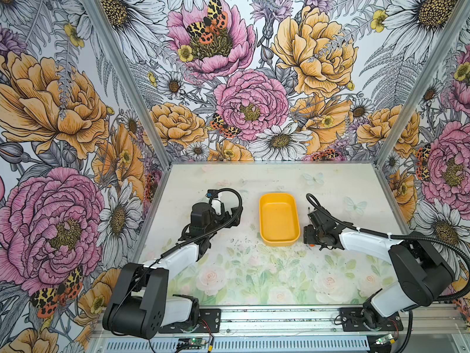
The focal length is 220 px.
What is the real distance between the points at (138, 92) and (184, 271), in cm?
76.9
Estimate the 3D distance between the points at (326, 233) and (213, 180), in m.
0.670
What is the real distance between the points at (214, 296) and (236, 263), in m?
0.139
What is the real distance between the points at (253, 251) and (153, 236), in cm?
44.2
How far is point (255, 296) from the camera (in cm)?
80.9
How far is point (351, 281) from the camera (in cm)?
83.9
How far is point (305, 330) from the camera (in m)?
0.749
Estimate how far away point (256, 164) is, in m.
1.263
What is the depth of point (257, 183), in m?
1.144
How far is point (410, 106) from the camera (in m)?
0.988
